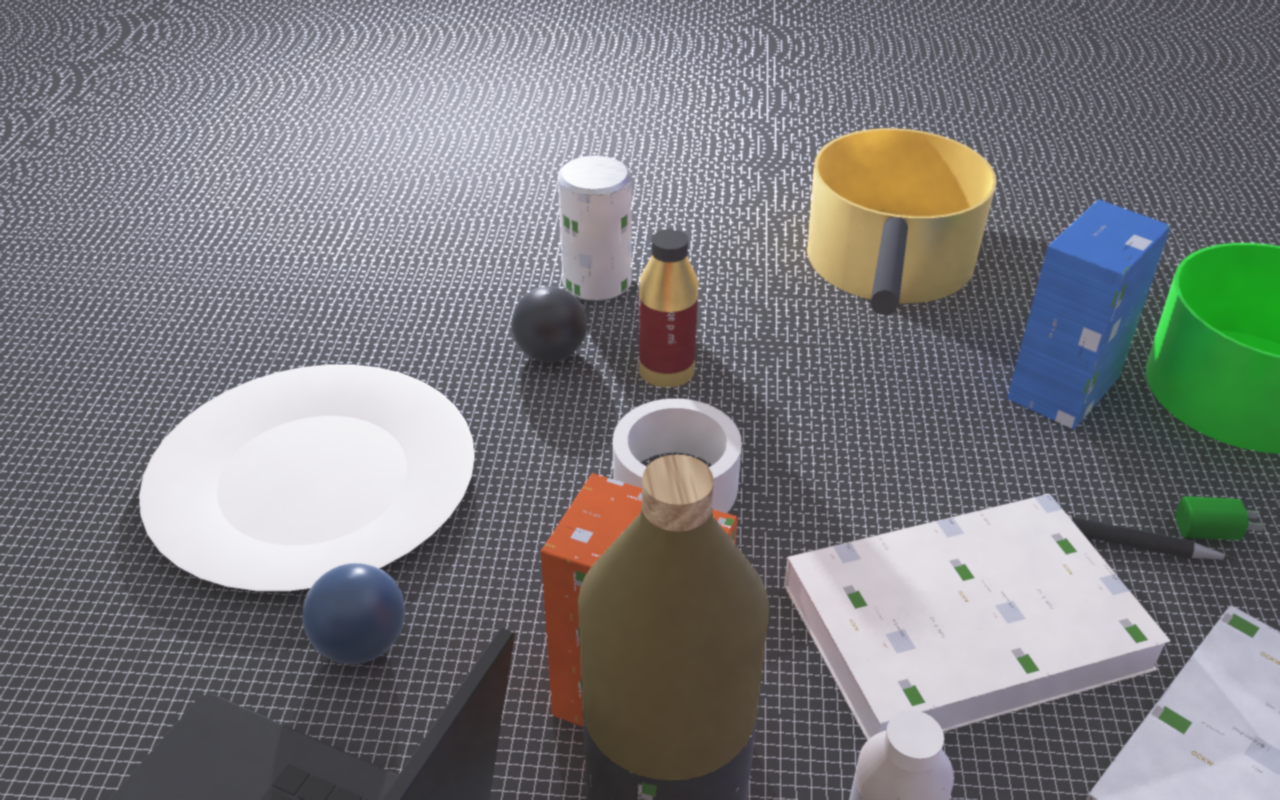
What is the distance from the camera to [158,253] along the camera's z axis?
46.80 inches

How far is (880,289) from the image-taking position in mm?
933

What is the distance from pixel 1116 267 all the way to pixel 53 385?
87.9cm

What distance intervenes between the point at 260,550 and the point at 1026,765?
0.549m

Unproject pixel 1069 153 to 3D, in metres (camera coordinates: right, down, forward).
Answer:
(0.487, -0.280, 1.356)

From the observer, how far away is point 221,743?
0.746 m

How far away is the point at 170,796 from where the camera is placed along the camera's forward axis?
2.356 feet

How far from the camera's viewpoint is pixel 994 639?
788 millimetres

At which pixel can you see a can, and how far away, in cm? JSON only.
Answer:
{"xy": [596, 227], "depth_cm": 107.3}

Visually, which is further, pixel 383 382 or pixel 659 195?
pixel 659 195

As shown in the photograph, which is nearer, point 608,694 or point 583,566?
point 608,694

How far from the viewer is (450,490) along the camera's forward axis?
0.916 meters

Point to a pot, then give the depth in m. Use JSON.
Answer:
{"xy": [904, 189], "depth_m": 1.233}

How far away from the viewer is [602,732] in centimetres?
56.8

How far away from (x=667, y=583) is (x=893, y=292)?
1.600 ft

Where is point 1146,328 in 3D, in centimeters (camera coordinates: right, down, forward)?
(46.7, -6.6, 110.3)

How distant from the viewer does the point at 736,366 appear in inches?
41.60

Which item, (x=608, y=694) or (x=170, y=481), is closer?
(x=608, y=694)

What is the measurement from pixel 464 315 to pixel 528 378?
0.372 feet
